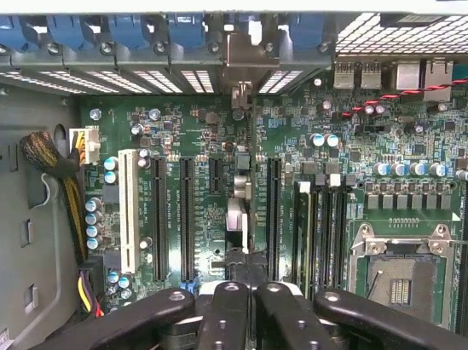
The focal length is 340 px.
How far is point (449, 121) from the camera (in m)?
0.233
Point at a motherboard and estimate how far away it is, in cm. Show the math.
Location: (330, 180)
Edge pixels: (84, 183), (463, 204)
Size in pixels = √((463 − 84)² + (204 − 183)²) = 380 px
Real size ≈ 27.1 cm
Distance from the camera = focal length × real size / size in pixels = 340 × 27.1 / 380 = 24.2 cm
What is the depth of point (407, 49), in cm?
18.6
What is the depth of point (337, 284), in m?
0.243
